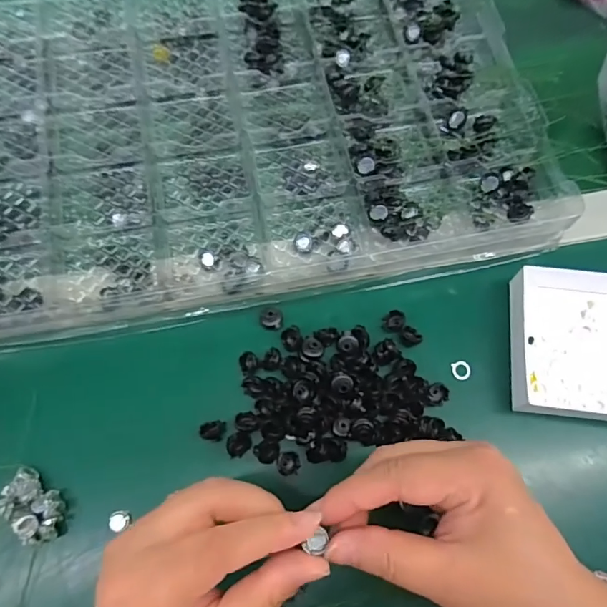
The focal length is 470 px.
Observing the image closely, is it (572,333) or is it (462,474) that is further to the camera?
(572,333)

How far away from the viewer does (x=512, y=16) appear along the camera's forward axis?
517 millimetres

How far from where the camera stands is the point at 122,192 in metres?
0.365

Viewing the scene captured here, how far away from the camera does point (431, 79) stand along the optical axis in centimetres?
40.5

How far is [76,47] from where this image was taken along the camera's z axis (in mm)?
425

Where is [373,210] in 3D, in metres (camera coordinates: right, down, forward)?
(0.050, -0.064, 0.344)

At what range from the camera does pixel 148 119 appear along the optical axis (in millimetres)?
390

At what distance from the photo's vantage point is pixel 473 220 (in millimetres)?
349

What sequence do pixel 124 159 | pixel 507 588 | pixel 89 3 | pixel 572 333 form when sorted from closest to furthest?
pixel 507 588, pixel 572 333, pixel 124 159, pixel 89 3

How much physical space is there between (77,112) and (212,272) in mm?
180

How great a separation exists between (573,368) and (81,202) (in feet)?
1.214

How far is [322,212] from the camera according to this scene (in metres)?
0.357

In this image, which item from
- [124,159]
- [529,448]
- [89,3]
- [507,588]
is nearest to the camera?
[507,588]

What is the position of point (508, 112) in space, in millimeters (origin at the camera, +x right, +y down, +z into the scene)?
(163, -149, 384)

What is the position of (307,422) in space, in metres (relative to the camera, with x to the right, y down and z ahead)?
(0.003, 0.077, 0.295)

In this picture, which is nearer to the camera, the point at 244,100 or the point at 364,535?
the point at 364,535

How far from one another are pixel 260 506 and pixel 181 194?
246 millimetres

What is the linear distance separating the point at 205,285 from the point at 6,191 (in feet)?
0.539

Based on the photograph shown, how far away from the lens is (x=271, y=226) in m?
0.348

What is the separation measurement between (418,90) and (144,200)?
0.773 ft

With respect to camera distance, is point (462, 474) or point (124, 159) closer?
point (462, 474)

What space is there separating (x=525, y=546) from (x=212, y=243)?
26.7cm

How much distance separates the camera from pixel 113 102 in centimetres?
40.6
